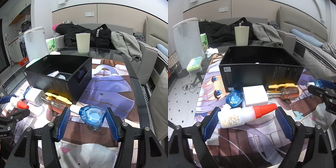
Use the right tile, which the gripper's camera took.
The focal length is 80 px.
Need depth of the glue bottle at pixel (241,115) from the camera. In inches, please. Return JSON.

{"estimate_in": 3.7}

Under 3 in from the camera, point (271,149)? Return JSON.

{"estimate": false}

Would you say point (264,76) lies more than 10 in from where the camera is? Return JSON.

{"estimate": false}

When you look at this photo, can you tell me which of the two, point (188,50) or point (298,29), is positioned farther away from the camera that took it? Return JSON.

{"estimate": "point (298,29)"}

